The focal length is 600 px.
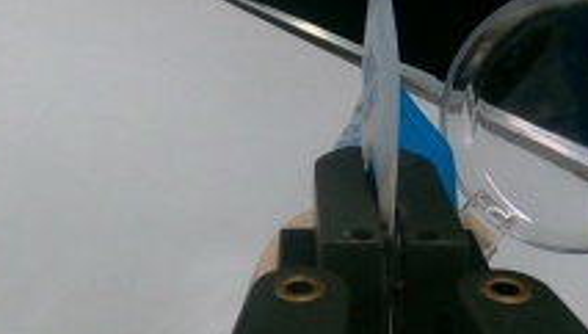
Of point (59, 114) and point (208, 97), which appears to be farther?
point (208, 97)

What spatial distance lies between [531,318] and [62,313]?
8.59 inches

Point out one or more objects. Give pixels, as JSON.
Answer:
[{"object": "thin white-and-blue film", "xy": [379, 89]}]

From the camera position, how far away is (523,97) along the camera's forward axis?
0.636 ft

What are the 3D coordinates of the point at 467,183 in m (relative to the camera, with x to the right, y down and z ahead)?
(0.059, 0.006, 0.199)

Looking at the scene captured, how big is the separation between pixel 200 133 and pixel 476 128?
18.0cm

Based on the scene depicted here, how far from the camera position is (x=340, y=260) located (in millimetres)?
87

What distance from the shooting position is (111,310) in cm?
25.1

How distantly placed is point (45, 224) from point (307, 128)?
0.161 m

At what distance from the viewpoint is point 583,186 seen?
187mm

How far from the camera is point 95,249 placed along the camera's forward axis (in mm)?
269

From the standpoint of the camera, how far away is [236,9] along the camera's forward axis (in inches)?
17.01

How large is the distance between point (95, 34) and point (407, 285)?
33.0cm

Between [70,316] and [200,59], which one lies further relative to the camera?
[200,59]

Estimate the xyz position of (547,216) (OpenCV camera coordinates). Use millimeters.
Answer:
(83, 16, 190)

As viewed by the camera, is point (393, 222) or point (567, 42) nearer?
point (393, 222)

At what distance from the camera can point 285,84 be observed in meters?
0.390

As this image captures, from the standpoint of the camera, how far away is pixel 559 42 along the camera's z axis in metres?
0.182
